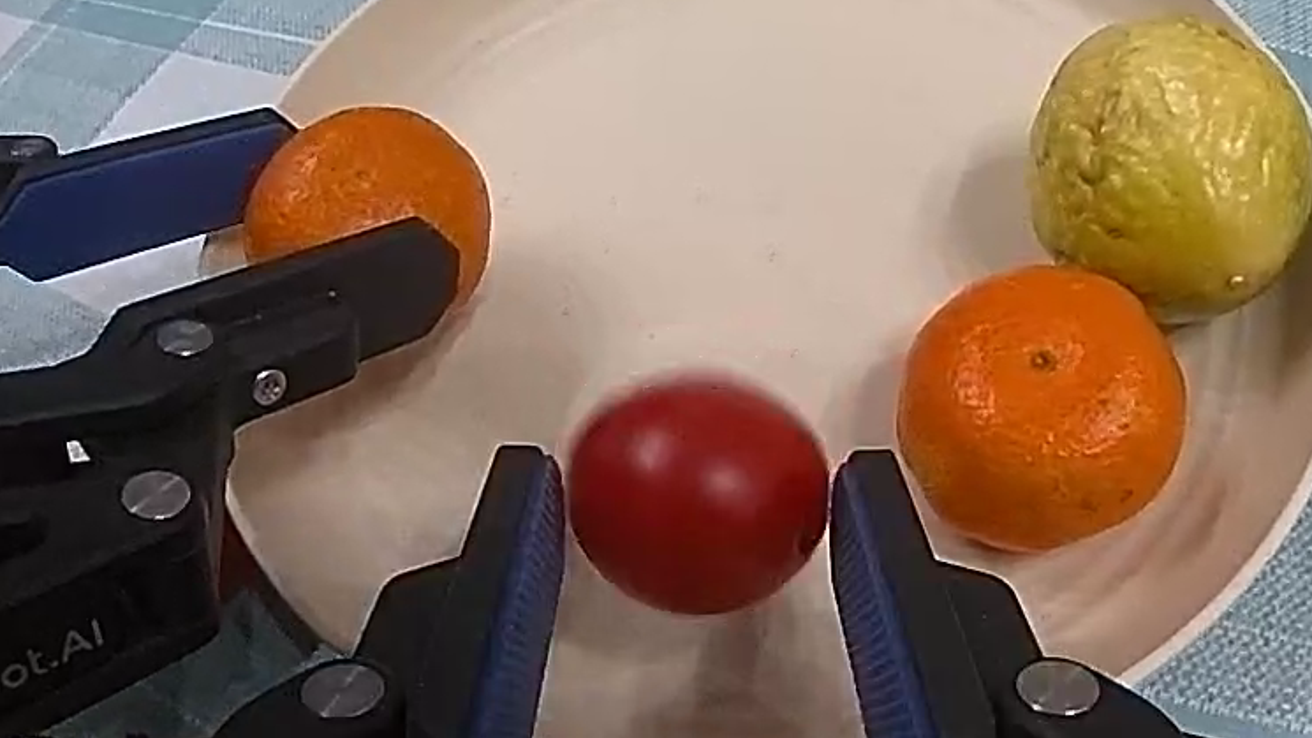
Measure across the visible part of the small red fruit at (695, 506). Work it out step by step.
Physical span ≈ 2.9 cm
Edges: (686, 616), (706, 375)
Span in pixels = sqrt((706 - 686)^2 + (616 - 375)^2) = 242 px
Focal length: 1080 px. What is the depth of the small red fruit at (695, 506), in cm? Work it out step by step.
Distance = focal length * physical span / span in pixels = 1080 * 2.9 / 242 = 12.9 cm
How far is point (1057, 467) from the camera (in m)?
0.143
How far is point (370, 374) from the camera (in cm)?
19.5
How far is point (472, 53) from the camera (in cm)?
24.3
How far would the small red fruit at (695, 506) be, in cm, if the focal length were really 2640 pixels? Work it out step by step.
Distance = focal length * physical span / span in pixels = 2640 * 2.9 / 242 = 31.6 cm
